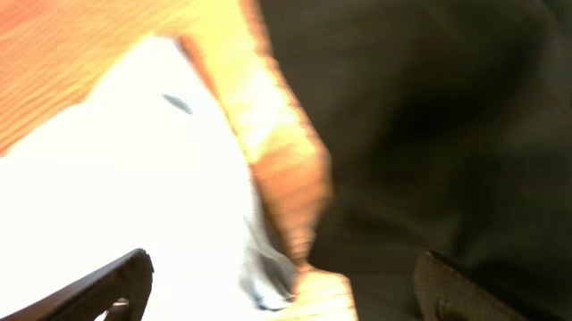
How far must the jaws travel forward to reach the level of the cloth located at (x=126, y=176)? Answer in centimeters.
8.5 centimeters
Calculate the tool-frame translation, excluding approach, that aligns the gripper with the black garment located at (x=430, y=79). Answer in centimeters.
Right by 6.1 centimeters; up by 5.1 centimeters
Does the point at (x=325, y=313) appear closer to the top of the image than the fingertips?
No
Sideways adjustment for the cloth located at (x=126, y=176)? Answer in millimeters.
Left by 97 millimeters
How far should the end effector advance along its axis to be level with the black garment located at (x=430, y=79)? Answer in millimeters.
53 millimeters
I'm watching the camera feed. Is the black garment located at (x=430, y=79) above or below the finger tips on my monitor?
Above
